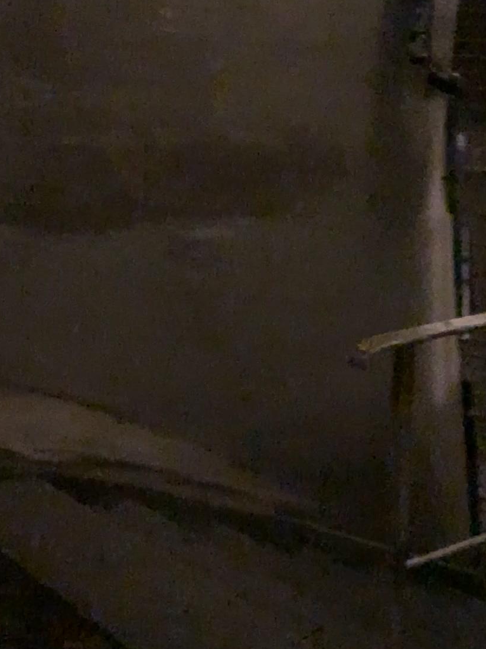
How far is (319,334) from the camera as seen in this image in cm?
371

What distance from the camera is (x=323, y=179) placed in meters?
3.48

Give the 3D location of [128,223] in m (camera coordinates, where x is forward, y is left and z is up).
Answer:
(3.39, 0.41, 0.36)

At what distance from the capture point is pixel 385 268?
3.64 metres

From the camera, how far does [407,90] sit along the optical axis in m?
3.39

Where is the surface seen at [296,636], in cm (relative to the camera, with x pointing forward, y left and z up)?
(231, -13, -74)

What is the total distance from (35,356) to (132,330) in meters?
0.37

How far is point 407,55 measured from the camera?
3.34 m

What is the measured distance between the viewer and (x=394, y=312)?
3.71 metres

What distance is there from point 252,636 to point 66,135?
179cm

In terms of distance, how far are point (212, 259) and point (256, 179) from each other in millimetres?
340

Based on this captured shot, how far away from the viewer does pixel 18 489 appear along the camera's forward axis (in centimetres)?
291

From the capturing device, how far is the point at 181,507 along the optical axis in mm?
3244

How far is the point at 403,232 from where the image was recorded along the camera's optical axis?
360 centimetres

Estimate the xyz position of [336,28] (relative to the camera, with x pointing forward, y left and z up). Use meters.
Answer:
(3.27, -0.33, 1.05)
